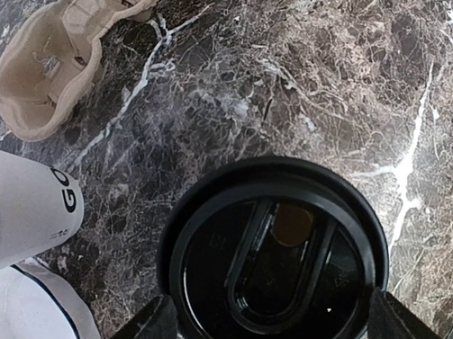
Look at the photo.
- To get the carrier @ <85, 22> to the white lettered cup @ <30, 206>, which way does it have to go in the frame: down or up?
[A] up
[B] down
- [B] down
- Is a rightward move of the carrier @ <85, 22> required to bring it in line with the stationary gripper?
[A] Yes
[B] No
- [A] Yes
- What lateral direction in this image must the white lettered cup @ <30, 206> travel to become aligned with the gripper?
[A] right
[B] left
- [A] right
